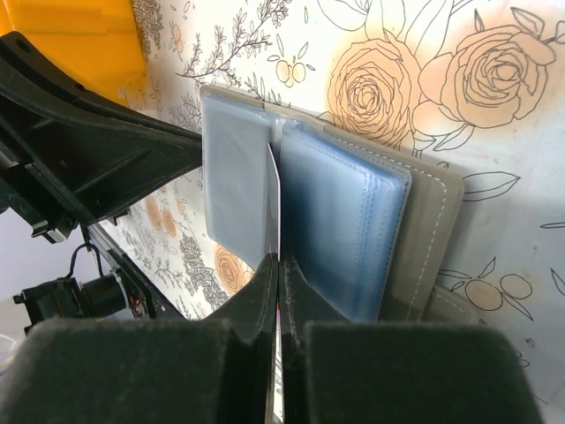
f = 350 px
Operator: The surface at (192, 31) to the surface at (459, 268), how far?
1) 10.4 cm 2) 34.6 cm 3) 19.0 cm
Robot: 3) 19.0 cm
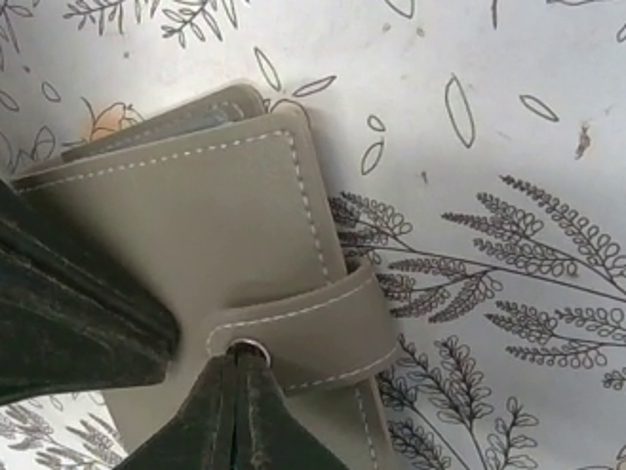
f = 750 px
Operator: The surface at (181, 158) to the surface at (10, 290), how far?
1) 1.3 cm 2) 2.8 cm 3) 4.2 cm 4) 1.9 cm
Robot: 3) 4.2 cm
